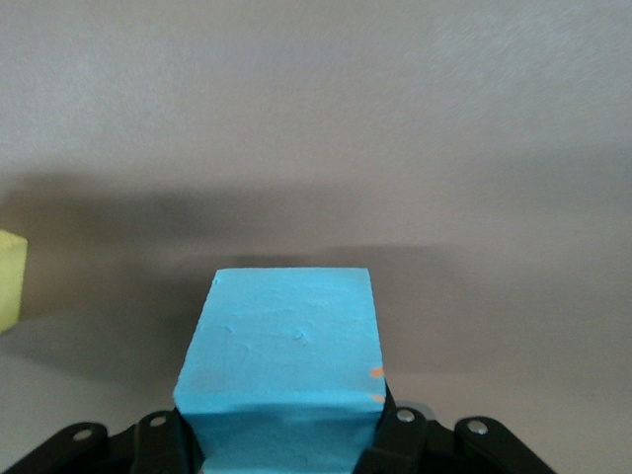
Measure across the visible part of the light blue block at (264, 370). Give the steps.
Physical span ≈ 6.3 cm
Opposite edges: (182, 370), (380, 370)
Span in pixels = 380 - 182 = 198 px
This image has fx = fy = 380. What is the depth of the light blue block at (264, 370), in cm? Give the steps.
Depth = focal length × physical span / span in pixels = 380 × 6.3 / 198 = 12.1 cm
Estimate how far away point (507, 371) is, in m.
0.23
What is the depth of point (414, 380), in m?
0.23
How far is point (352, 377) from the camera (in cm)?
11.8
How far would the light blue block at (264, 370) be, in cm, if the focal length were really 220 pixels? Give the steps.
Depth = focal length × physical span / span in pixels = 220 × 6.3 / 198 = 7.0 cm
